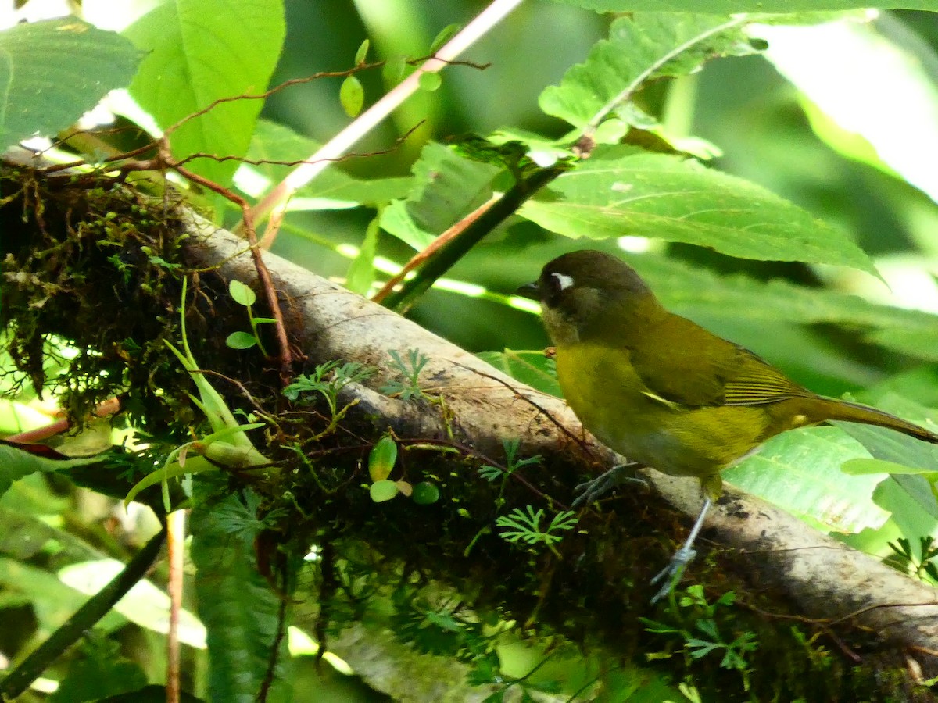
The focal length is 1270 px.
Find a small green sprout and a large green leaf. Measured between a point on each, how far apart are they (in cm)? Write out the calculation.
Small green sprout: pixel (328, 386), depth: about 30.4 cm
Large green leaf: pixel (685, 210), depth: about 38.5 cm
Offset in the image plane: about 11.1 cm
Depth offset = 38.5 - 30.4 = 8.1 cm
Distance = sqrt(offset in the image plane^2 + depth offset^2) = sqrt(11.1^2 + 8.1^2) = 13.7 cm
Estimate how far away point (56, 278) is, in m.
0.337
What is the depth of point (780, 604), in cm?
30.3
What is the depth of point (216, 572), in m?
0.311
